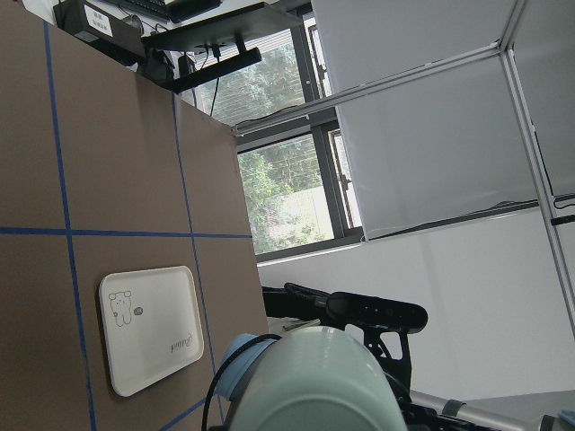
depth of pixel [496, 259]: 214.7 centimetres
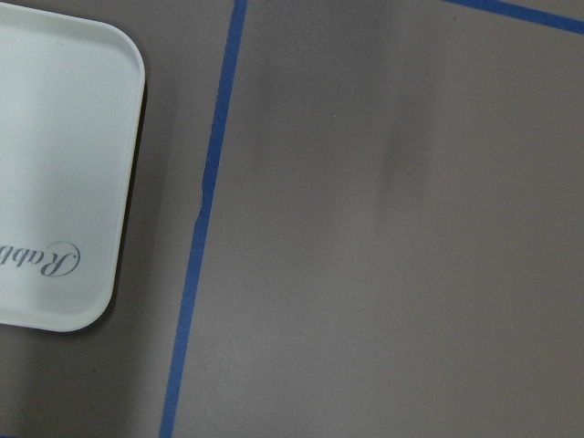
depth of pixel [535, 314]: 35.0 centimetres
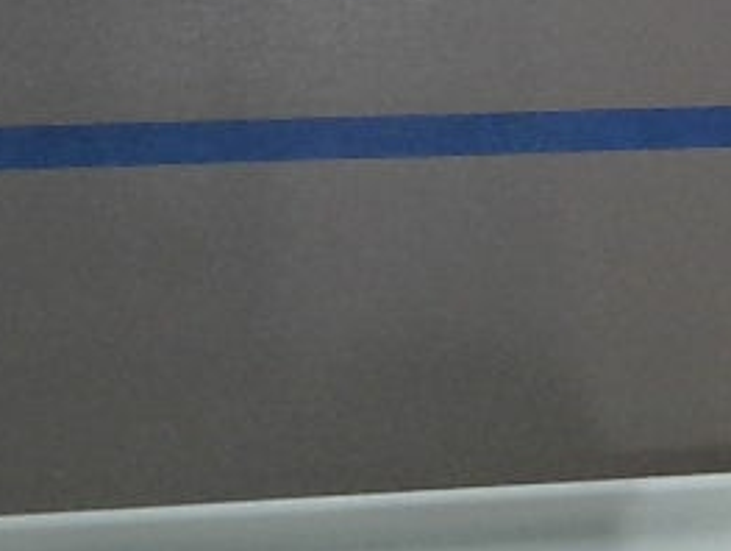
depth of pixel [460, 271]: 28.4 centimetres
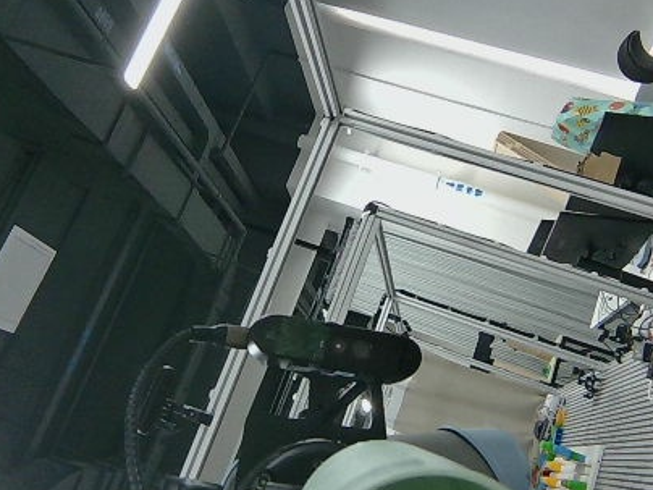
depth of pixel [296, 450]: 34.8 centimetres
